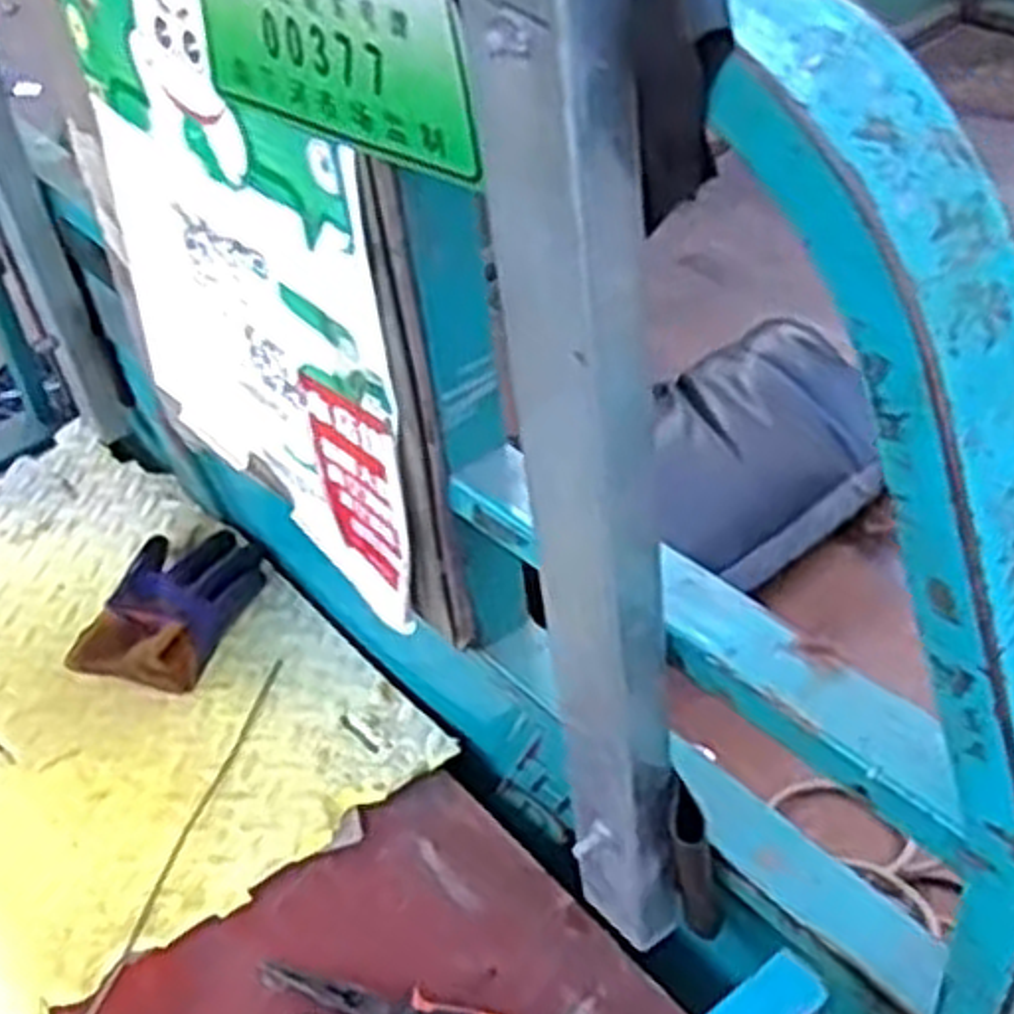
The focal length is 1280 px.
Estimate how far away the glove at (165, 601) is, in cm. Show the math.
Opposite edges: (230, 529), (125, 680)
Real size ~ 14.7 cm
Size in pixels = sqrt((230 - 125)**2 + (680 - 529)**2) = 184 px
Depth = focal length * real size / size in pixels = 1280 * 14.7 / 184 = 102.3 cm
